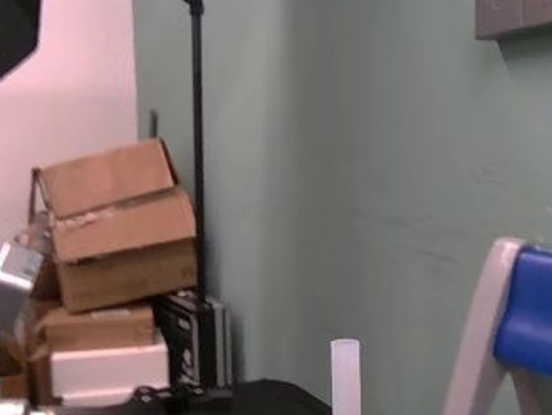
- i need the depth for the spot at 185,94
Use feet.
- Depth: 7.1 ft.
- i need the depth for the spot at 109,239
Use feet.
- Depth: 6.1 ft.
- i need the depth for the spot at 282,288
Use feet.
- Depth: 5.1 ft.
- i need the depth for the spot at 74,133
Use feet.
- Depth: 8.6 ft.
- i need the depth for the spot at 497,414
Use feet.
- Depth: 3.1 ft.
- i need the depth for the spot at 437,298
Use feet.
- Depth: 3.5 ft.
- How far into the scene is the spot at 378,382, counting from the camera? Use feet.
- Around 4.0 ft.
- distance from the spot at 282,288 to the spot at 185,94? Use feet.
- The distance is about 2.8 ft.
